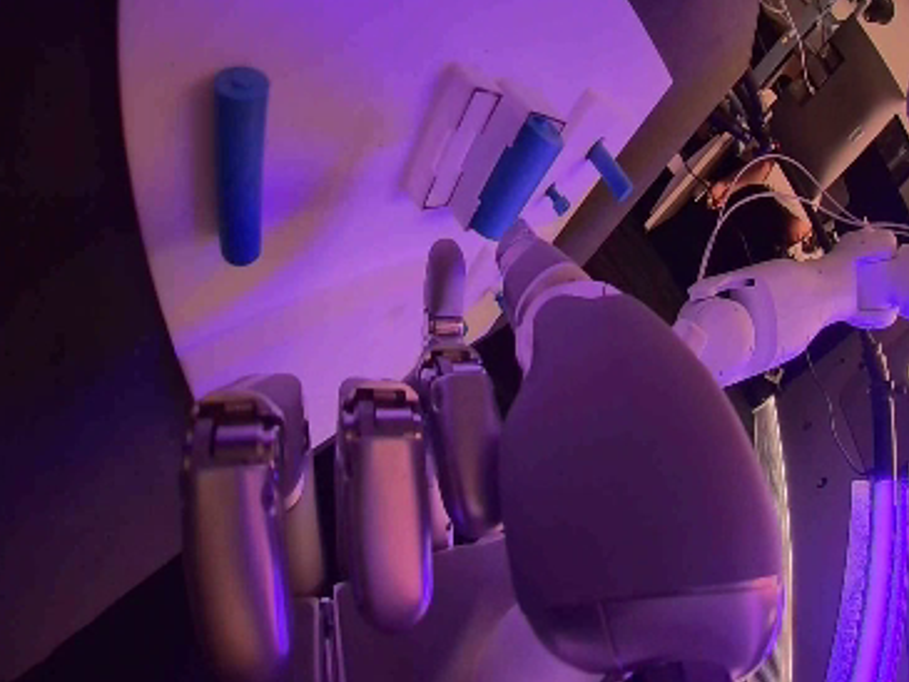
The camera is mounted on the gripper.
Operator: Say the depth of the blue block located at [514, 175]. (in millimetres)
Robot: 156 millimetres
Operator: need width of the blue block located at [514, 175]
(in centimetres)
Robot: 2.3 centimetres
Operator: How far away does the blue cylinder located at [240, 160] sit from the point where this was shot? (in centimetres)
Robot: 6.5 centimetres
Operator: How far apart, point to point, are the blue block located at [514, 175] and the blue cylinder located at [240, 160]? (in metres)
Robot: 0.119 metres
